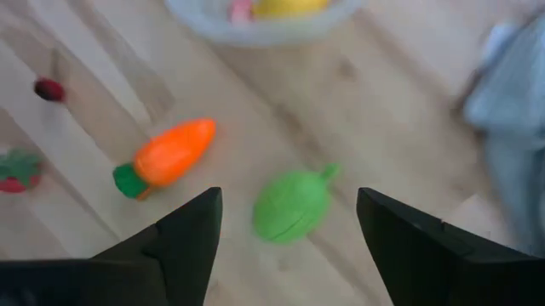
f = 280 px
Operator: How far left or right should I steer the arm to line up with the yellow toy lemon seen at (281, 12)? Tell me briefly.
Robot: 0.4 centimetres to the left, approximately.
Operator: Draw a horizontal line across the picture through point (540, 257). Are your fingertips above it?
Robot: Yes.
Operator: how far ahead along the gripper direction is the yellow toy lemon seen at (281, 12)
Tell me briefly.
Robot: The yellow toy lemon seen at (281, 12) is 13.0 centimetres ahead.
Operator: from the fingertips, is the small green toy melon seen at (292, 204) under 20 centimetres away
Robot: Yes.
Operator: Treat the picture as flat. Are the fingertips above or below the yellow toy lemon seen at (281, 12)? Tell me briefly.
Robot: In the picture, the fingertips are below the yellow toy lemon seen at (281, 12).
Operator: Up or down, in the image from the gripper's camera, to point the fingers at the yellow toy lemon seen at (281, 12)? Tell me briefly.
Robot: That's a move up.
